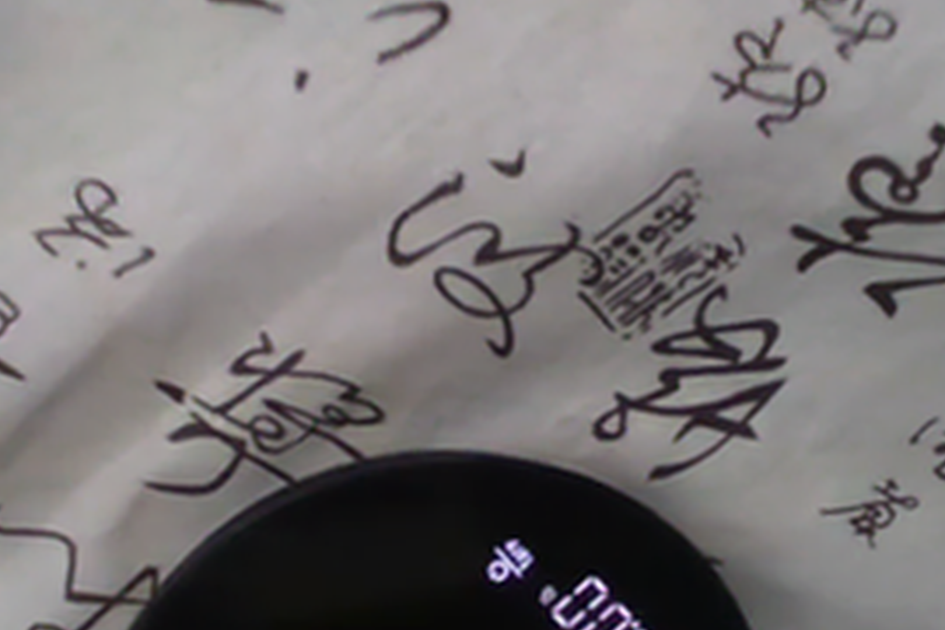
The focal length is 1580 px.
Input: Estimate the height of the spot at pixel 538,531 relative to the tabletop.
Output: approx. 1.6 cm
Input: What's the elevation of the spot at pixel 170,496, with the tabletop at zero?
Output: approx. 0.0 cm
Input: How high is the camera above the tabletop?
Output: approx. 29.4 cm
